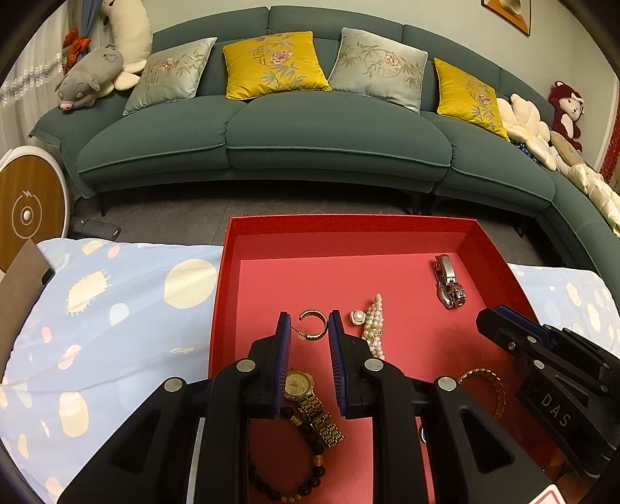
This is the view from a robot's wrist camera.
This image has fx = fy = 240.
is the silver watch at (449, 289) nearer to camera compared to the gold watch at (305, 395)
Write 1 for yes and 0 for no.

0

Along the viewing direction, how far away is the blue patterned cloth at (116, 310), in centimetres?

16 cm

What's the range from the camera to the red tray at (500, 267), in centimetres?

18 cm

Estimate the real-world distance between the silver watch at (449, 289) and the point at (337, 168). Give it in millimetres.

552 mm

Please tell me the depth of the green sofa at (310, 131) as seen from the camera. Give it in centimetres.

59 cm

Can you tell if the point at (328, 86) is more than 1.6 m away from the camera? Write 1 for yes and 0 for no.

0

